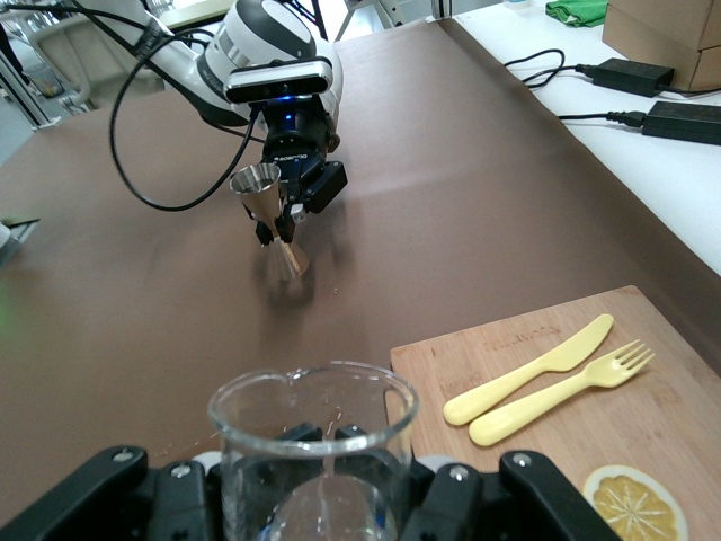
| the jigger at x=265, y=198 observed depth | 16.7 inches |
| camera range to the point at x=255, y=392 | 7.6 inches |
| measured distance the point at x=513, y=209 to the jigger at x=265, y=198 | 12.0 inches |
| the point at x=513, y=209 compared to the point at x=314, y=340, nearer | the point at x=314, y=340 |
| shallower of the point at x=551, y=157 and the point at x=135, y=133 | the point at x=551, y=157 |
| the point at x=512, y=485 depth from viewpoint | 4.1 inches |
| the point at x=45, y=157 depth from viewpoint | 41.0 inches |
